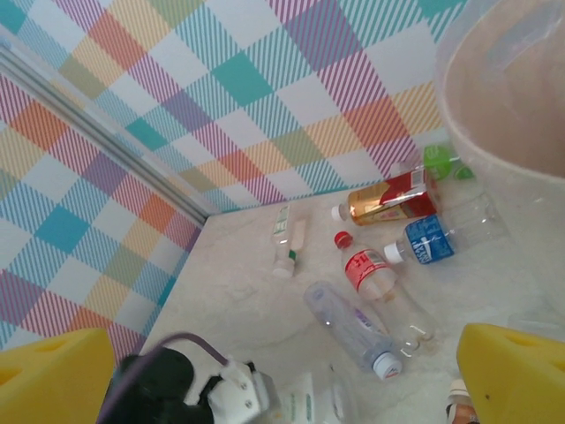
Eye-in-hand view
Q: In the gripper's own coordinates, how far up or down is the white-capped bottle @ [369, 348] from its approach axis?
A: down: 0.278 meters
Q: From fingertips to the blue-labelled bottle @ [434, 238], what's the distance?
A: 0.431 meters
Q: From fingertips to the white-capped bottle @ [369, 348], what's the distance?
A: 0.393 meters
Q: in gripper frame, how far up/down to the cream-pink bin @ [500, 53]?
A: up: 0.065 meters
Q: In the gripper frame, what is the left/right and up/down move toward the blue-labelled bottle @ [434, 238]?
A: right: 0.209 meters, down: 0.165 meters
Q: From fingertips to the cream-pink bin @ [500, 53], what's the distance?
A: 0.333 meters
